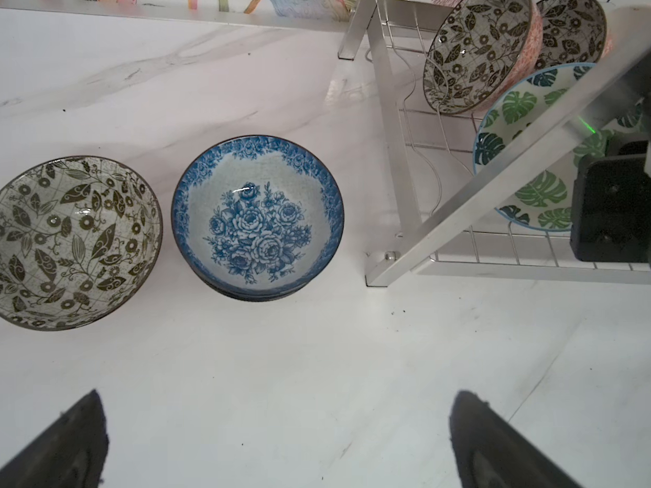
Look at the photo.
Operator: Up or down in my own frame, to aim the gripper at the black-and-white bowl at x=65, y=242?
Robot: down
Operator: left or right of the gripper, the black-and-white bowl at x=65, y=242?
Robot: left
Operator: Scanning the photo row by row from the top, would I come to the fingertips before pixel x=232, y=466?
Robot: yes
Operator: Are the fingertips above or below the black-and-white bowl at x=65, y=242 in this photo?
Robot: below
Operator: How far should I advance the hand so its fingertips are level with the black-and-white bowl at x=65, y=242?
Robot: 17.2 cm
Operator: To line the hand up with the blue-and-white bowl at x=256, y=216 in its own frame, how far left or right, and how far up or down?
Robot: left 1.9 cm / down 4.4 cm
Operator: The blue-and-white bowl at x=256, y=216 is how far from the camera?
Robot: 28.9 cm
